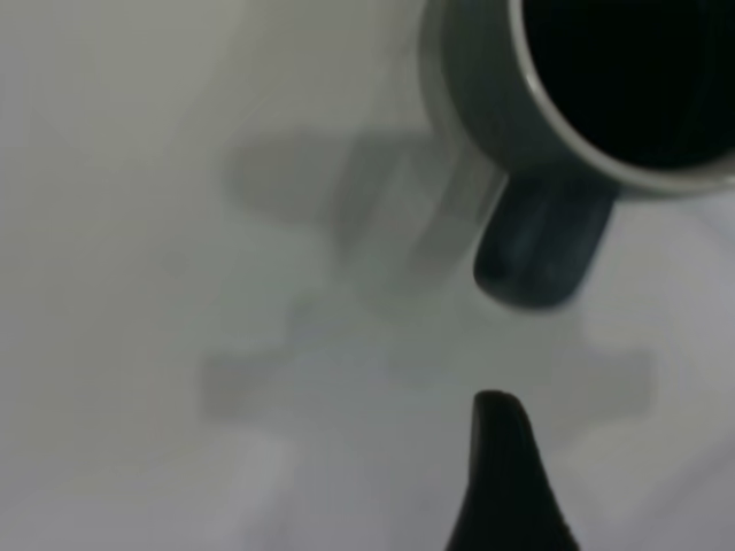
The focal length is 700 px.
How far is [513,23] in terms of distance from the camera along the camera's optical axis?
0.530 ft

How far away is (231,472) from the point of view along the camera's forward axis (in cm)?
27.3

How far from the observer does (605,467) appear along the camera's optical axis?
27.1cm

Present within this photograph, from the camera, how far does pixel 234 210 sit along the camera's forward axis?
25.7cm

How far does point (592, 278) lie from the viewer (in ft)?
0.85

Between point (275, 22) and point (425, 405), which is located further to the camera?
point (425, 405)

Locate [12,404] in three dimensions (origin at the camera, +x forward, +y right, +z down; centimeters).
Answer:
(26.9, -13.8, 4.6)

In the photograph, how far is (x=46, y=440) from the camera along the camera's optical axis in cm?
27.1

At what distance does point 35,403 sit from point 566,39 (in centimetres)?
23.5

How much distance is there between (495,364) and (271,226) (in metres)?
0.10

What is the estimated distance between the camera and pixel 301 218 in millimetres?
257

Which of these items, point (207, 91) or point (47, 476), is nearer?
point (207, 91)

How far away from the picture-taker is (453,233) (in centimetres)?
25.7

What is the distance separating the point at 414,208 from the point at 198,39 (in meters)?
0.10

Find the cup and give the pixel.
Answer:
(488, 109)

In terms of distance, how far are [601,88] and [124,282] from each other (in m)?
0.18

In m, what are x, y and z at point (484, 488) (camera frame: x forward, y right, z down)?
(0.094, 0.014, 0.027)
